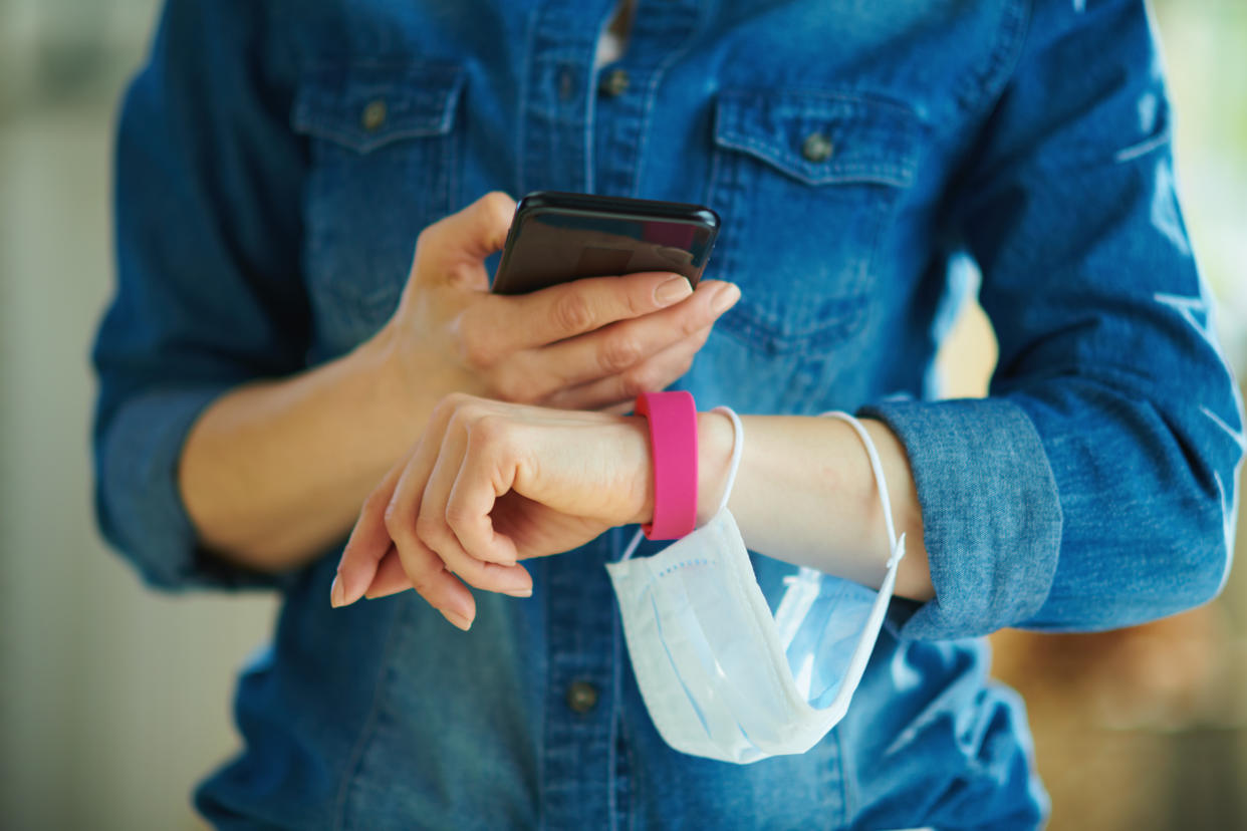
The camera sees the black smartphone at column 600, row 241 at a depth of 49.0 cm.
By my estimate, the pink wristband is 50.1 cm from the camera.
